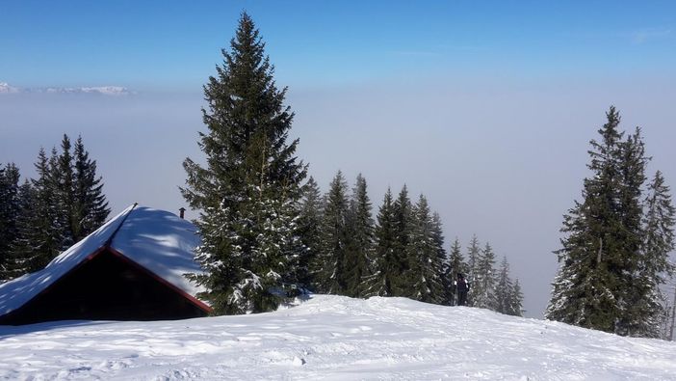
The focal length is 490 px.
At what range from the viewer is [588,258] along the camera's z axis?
24953mm

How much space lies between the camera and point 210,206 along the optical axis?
1964 cm

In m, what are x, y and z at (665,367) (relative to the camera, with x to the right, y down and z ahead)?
(6.79, 3.67, 10.09)

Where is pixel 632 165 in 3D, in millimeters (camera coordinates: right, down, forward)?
(14898, -1268, 24688)

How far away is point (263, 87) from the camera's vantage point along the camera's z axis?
21.6m

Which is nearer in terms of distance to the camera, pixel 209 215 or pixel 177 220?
pixel 209 215

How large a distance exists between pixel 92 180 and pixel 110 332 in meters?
37.8

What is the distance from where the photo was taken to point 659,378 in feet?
29.9

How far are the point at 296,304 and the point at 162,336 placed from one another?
8.23 m

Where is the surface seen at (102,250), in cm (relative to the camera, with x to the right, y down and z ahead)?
(-942, 239, 1950)

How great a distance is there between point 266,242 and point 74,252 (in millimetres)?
11004

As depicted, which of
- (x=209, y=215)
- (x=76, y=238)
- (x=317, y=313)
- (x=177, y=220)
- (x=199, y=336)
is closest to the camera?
(x=199, y=336)

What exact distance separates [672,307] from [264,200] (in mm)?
40988

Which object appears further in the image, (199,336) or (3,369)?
(199,336)

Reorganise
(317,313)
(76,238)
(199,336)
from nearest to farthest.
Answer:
(199,336), (317,313), (76,238)

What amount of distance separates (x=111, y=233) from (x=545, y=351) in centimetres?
1838

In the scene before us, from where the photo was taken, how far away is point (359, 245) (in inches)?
1698

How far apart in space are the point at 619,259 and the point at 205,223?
19699 millimetres

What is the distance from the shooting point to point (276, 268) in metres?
17.7

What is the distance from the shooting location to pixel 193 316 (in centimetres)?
2053

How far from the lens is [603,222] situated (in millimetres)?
24750

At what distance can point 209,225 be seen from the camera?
18.3 metres

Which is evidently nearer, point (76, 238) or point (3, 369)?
point (3, 369)
